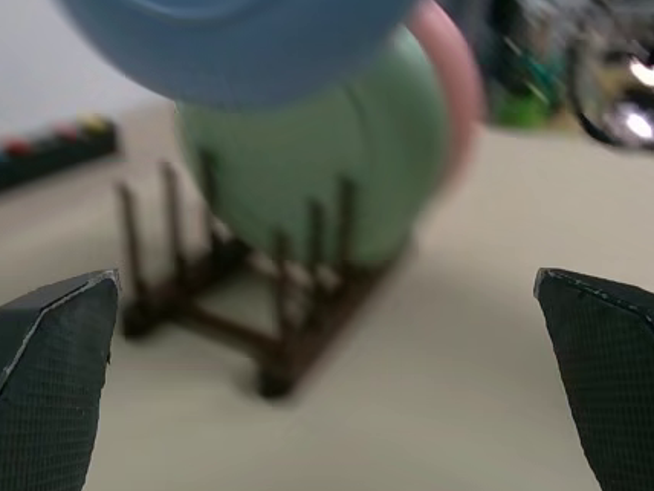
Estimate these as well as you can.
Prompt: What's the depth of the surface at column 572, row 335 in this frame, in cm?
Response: 9.5 centimetres

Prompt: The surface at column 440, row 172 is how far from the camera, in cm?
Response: 36.9 centimetres

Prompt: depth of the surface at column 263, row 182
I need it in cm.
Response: 38.9 centimetres

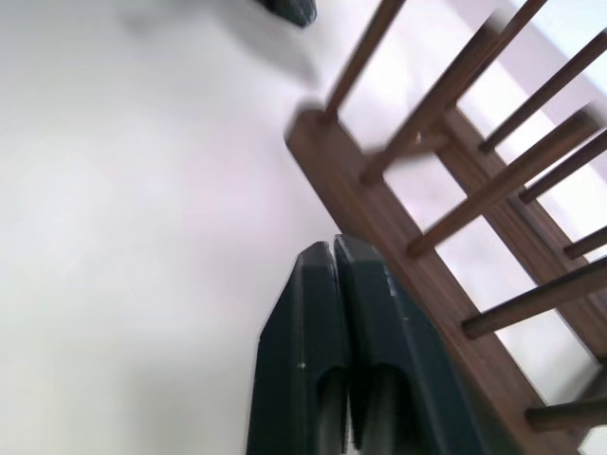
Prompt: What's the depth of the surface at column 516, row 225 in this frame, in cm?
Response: 22.4 centimetres

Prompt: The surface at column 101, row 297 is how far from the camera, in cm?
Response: 12.1 centimetres

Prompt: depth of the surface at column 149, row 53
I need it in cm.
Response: 18.4 centimetres

